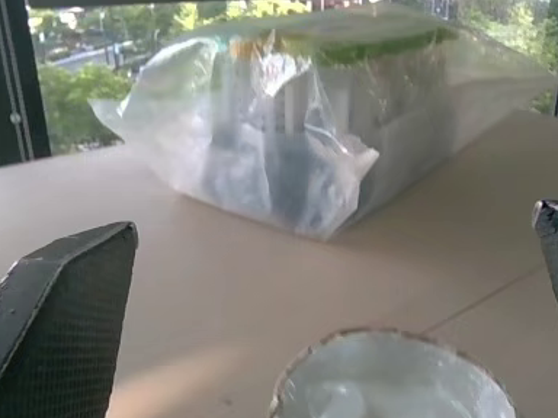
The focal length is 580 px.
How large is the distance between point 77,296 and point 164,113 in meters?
0.36

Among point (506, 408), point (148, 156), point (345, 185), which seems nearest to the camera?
point (506, 408)

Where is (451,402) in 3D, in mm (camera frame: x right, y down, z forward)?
(37, 42, 125)

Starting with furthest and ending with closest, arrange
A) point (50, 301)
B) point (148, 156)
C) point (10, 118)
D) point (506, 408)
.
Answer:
1. point (10, 118)
2. point (148, 156)
3. point (506, 408)
4. point (50, 301)

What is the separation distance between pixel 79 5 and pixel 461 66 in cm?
41.8

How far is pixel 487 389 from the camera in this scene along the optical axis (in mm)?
121

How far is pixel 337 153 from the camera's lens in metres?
0.36

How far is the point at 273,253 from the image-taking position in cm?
37.0

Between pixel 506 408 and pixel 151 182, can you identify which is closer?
pixel 506 408

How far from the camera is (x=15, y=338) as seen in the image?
62mm

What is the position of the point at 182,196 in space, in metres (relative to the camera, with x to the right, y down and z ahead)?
(-0.076, -0.010, 0.453)

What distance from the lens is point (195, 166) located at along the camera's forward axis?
0.42 metres

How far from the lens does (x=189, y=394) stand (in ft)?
0.82

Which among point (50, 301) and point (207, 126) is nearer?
point (50, 301)

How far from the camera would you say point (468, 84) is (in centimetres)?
49.2

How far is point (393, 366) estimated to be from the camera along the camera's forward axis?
0.440 feet

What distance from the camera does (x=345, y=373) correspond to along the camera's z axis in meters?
0.13

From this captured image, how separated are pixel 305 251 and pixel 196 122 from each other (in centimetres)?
12.0

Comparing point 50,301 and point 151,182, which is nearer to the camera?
point 50,301

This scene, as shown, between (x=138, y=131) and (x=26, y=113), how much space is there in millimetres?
367

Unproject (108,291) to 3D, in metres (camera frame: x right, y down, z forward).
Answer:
(-0.025, 0.012, 0.086)
